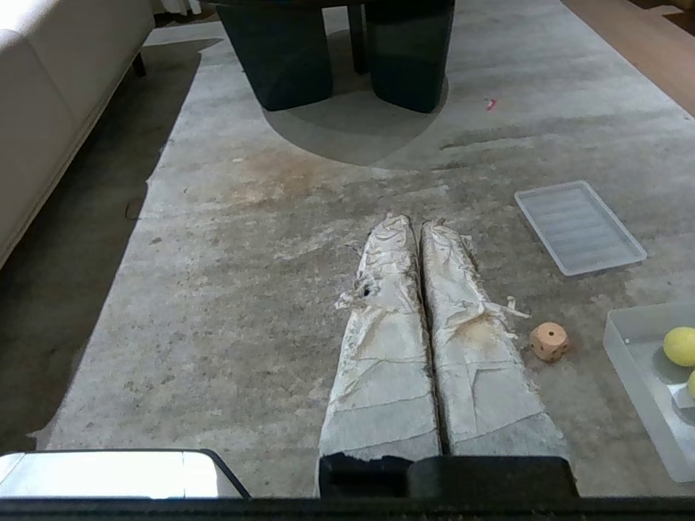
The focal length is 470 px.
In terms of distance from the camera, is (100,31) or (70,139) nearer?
(70,139)

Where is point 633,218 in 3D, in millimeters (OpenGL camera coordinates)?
(643, 94, -1007)

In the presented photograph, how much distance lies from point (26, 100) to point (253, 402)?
0.828 metres

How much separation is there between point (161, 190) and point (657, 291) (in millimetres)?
1219

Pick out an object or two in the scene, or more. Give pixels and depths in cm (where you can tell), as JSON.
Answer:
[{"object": "clear box", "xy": [643, 377]}, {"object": "flat ribbed translucent panel", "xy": [578, 226], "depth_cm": 101.0}, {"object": "pinkish-beige die", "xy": [548, 341], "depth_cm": 77.1}]

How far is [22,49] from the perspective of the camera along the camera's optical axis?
1.049m

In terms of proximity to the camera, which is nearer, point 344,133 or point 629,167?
point 629,167

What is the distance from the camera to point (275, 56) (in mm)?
1390

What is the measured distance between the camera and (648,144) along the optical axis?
1193 millimetres

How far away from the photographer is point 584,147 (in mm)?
1209

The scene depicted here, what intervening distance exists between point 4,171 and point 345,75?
107.6 cm

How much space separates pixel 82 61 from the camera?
1272mm

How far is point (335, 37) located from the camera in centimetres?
187.0

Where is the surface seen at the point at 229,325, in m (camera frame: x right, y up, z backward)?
(-0.237, -0.130, -0.947)

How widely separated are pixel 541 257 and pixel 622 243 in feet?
0.596

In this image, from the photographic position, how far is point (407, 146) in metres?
1.305

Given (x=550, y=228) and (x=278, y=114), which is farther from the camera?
(x=278, y=114)

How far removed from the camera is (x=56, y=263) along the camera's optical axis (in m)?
1.142
